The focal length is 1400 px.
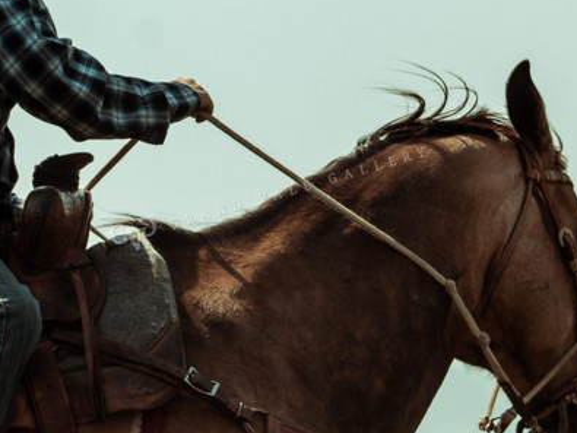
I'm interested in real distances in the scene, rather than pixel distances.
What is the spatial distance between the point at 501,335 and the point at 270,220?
1.20 m

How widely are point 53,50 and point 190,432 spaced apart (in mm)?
1519

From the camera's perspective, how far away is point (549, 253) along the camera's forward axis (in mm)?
6380

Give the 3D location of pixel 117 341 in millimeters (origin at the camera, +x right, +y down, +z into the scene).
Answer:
(-646, 471, 5318)

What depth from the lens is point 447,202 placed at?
6160 mm

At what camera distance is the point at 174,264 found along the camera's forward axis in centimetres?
578

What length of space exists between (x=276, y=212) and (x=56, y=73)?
1283mm

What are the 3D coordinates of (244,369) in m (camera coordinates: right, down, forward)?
(-0.17, 0.59, 5.52)

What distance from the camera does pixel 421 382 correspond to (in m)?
6.02

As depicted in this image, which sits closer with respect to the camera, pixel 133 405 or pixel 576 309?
pixel 133 405

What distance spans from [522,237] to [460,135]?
1.79ft

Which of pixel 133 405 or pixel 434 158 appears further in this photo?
pixel 434 158

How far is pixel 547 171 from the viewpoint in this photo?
6.45m

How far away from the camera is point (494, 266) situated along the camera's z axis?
629 cm

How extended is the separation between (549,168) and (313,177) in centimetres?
112

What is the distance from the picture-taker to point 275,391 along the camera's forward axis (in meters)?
5.52

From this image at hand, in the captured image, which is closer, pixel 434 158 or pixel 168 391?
pixel 168 391

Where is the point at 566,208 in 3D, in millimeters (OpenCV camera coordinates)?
(1273, -38, 6494)

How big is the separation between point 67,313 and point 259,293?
2.73 ft

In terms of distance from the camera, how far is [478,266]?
622cm

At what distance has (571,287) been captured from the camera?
6430 mm
